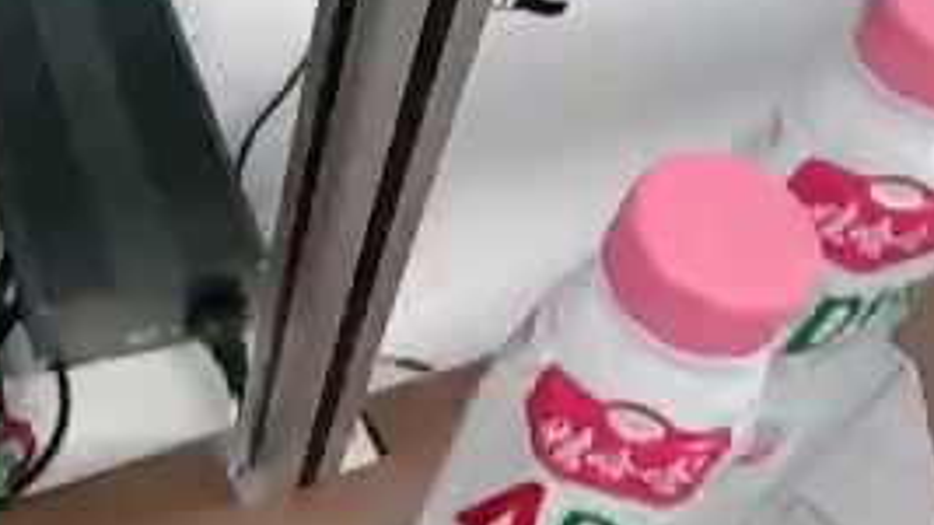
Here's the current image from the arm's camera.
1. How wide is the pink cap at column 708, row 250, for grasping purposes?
3.9 centimeters.
